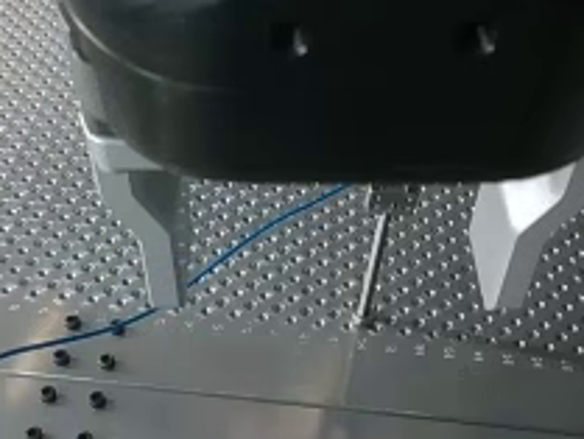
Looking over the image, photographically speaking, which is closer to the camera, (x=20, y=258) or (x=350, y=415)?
(x=350, y=415)

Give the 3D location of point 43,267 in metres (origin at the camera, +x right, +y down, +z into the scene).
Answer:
(-0.179, 0.034, 0.607)

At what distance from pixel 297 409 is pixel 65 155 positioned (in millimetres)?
310

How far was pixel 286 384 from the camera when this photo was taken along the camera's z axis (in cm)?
54.8

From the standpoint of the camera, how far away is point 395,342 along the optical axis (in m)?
0.583

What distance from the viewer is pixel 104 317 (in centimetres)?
57.6

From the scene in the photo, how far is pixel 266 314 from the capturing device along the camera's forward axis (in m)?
0.591

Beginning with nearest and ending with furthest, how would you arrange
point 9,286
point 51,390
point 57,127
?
1. point 51,390
2. point 9,286
3. point 57,127

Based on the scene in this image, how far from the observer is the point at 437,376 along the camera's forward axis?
565 mm

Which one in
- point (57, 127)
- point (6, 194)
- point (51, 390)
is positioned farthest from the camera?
point (57, 127)

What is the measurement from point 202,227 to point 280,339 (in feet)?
0.406

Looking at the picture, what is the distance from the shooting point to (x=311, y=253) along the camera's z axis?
2.106 feet

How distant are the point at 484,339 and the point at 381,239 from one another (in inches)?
4.57

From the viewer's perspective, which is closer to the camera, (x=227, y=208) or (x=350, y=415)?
(x=350, y=415)

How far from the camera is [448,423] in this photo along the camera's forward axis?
1.762 ft

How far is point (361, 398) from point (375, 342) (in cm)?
4.9

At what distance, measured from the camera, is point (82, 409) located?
0.518 meters

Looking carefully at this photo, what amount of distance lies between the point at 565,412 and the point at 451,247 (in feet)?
0.524

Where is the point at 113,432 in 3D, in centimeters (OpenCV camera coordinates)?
(-10.9, 12.9, 50.9)

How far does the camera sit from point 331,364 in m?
0.563

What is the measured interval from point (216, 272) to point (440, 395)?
0.597 feet

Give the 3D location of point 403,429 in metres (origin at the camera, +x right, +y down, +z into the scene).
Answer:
(0.070, 0.132, 0.530)
